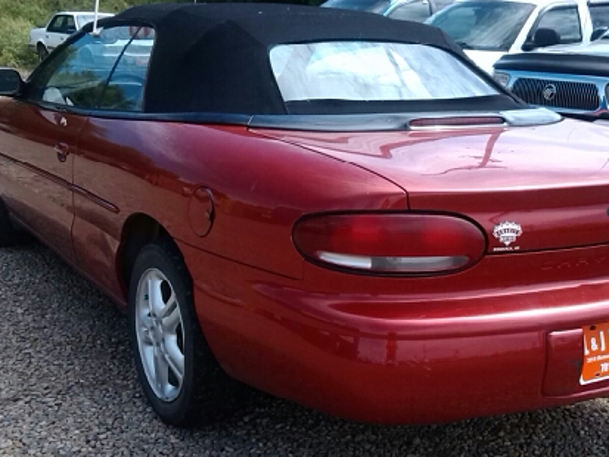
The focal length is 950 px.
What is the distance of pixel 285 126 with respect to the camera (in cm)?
317

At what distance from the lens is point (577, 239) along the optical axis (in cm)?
270

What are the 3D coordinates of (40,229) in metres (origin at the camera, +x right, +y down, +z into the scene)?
(-1.27, 0.00, 4.69)

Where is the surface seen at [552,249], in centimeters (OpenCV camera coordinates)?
(71, 6, 268)

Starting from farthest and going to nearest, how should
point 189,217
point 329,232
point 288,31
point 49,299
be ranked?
1. point 49,299
2. point 288,31
3. point 189,217
4. point 329,232

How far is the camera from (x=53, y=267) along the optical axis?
5.30 meters

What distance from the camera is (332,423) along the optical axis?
135 inches

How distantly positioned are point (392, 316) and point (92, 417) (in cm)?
144

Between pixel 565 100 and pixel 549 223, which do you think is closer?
pixel 549 223

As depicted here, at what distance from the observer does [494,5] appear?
1008 centimetres

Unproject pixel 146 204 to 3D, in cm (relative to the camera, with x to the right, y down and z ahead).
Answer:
(-55, -8, 335)

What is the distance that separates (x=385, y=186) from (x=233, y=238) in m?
0.54

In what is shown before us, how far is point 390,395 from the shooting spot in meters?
2.54

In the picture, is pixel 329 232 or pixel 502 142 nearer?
pixel 329 232

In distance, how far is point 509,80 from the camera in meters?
7.20

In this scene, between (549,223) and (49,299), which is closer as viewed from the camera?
(549,223)

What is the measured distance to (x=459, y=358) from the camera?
8.27 feet

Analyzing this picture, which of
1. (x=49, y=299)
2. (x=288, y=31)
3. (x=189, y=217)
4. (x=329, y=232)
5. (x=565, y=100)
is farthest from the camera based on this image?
(x=565, y=100)

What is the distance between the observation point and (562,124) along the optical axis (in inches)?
142

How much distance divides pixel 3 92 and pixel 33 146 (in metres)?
0.50

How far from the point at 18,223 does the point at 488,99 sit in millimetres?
2735

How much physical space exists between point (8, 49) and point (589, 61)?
20.9m

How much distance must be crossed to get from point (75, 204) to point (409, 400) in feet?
6.72
